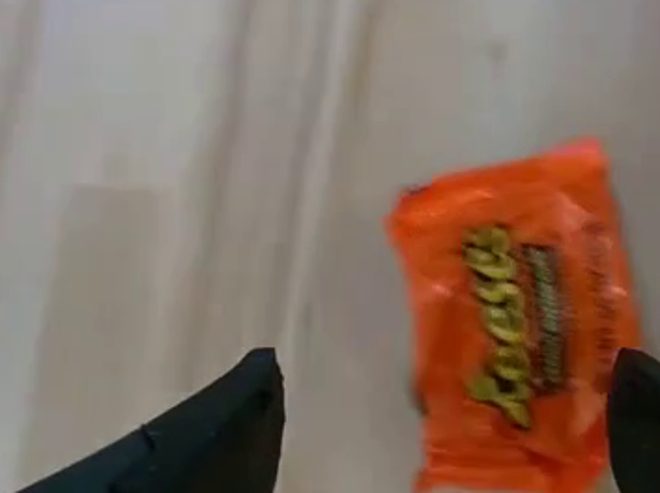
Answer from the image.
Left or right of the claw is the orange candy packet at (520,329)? right
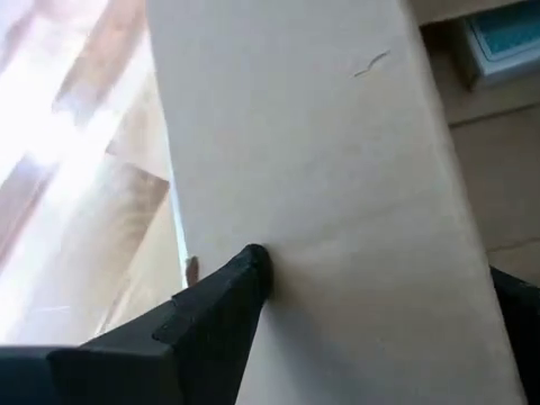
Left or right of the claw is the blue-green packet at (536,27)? right
